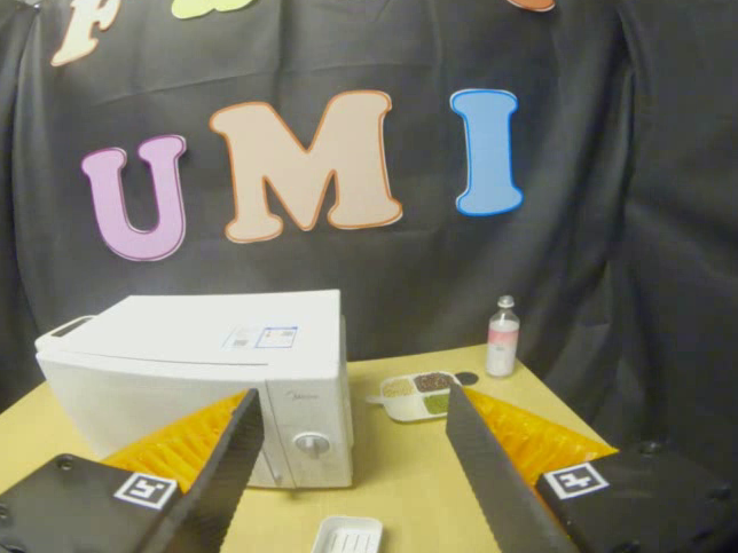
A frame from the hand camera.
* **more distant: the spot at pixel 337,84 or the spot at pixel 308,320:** the spot at pixel 337,84
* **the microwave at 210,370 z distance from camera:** 14.5 inches
